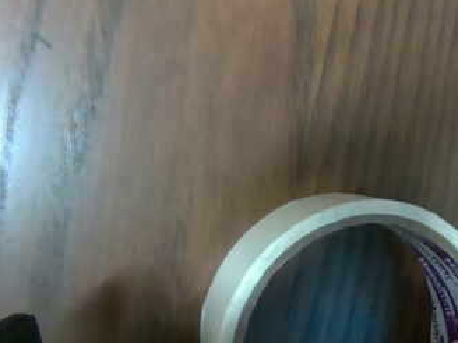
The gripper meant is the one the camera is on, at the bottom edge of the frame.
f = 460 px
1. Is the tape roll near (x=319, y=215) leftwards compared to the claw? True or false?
false
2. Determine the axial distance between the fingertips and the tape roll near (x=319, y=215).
The gripper's remaining advance to be level with the tape roll near (x=319, y=215) is 37 mm.
